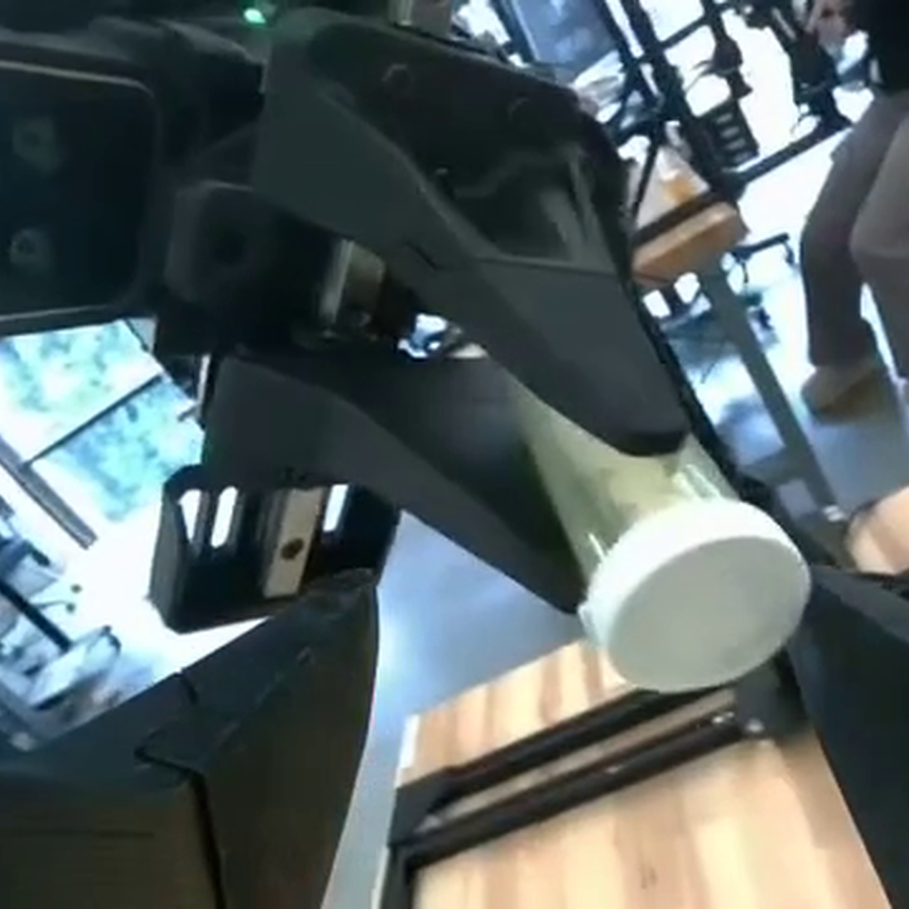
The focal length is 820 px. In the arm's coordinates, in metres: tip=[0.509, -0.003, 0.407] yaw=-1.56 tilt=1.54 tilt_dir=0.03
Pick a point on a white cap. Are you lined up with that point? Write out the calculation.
White cap: pixel (703, 602)
Spot straight below the gripper: (580, 605)
Gap right in the image ≈ 0.015 m
Gap up in the image ≈ -0.010 m
Image right, in the arm's axes = (cos(yaw), sin(yaw)) = (cos(-1.56), sin(-1.56)) = (0.011, -1.000)
Image up, in the arm's axes = (-sin(yaw), cos(yaw)) = (1.000, 0.011)
Move = gap right × image right + gap up × image up = 0.015 × (0.011, -1.000) + (-0.010) × (1.000, 0.011) = (-0.010, -0.015) m
New position = tip + move = (0.509, -0.003) + (-0.010, -0.015) = (0.499, -0.018) m
Distance to move = √((-0.010)² + (-0.015)²) = 0.018 m
Lined up (within 0.02 m)? 0.018 < 0.02, so yes
